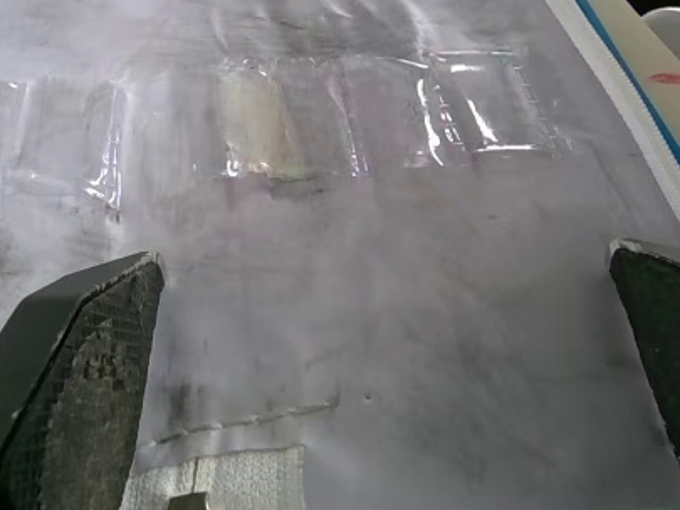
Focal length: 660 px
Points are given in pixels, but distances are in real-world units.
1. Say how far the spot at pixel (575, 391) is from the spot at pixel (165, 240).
about 6.4cm
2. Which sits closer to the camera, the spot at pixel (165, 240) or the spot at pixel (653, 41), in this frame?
the spot at pixel (165, 240)
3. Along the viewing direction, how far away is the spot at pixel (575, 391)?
about 9.1cm
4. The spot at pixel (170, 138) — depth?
about 11.8cm
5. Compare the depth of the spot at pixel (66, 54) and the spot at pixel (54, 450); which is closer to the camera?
the spot at pixel (54, 450)
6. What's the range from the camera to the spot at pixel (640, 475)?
about 8.5cm
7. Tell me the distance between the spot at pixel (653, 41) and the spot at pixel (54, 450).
about 13.9cm
